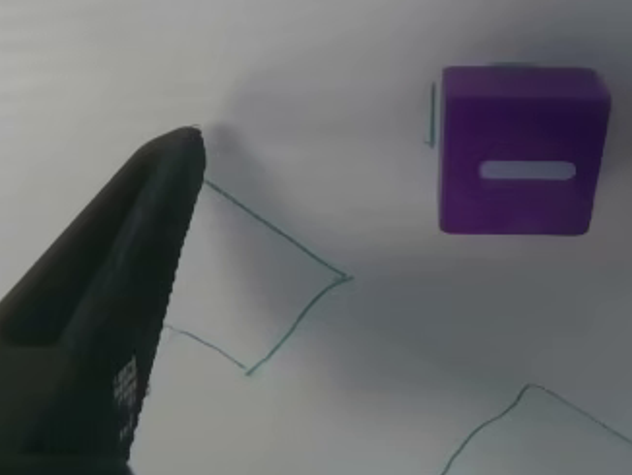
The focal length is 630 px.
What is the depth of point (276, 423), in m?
0.178
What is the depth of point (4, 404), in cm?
6.8
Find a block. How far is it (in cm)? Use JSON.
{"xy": [526, 113], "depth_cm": 11.3}
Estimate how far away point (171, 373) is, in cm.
16.9
